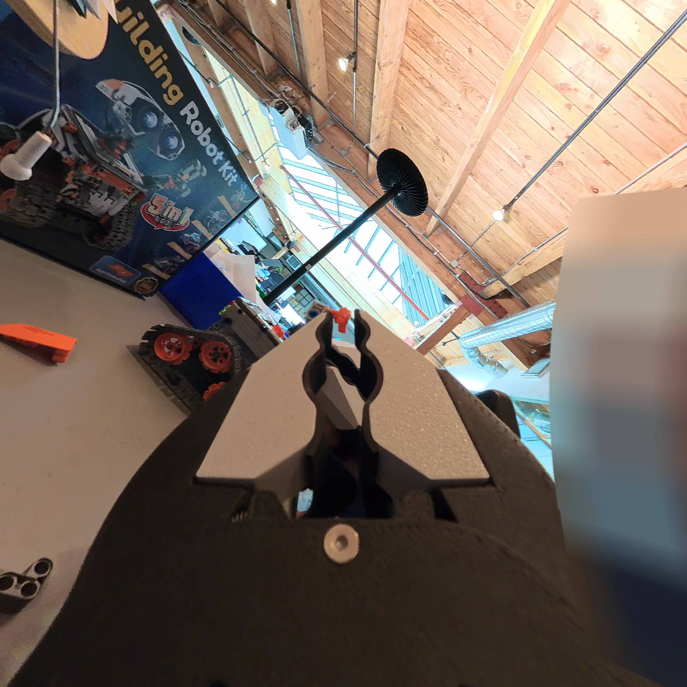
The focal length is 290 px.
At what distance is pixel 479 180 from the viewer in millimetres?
3245

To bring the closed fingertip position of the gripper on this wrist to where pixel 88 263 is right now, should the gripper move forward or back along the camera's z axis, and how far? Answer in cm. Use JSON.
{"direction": "forward", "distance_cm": 16.9}

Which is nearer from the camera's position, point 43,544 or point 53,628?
point 53,628

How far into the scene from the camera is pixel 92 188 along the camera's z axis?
273 millimetres

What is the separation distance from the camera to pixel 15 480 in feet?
0.441

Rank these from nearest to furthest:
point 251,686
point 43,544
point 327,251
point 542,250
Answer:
1. point 251,686
2. point 43,544
3. point 327,251
4. point 542,250

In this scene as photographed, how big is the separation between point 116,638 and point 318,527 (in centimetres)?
3.0

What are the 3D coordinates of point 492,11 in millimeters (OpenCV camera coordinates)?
(1093, -2439, 2119)

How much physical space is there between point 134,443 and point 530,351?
4801 millimetres

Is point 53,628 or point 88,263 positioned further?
point 88,263

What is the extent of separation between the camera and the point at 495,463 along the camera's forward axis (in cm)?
6.6

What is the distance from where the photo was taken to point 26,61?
0.195 meters

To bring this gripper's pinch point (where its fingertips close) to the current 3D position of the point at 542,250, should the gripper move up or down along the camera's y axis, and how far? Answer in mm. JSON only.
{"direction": "up", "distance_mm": 932}

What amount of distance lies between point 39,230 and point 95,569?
0.355 m

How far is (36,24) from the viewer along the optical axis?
0.135m

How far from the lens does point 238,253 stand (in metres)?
3.121

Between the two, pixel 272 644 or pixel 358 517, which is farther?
pixel 358 517

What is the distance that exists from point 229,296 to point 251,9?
5288 millimetres

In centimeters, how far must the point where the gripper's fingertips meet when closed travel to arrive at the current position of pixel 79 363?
21.9

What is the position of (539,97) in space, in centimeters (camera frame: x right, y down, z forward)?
(153.7, -193.0, 225.8)

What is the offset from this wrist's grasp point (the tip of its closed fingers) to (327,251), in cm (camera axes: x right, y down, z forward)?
(-9.4, -51.2, 150.5)

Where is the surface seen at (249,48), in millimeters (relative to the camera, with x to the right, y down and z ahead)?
(-1413, -4442, 4335)

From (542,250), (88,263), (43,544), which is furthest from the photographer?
(542,250)

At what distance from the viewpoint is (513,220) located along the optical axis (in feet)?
10.646

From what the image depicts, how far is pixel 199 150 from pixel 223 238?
4.499 metres

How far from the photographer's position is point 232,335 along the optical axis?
1.123 ft

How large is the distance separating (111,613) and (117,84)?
0.351m
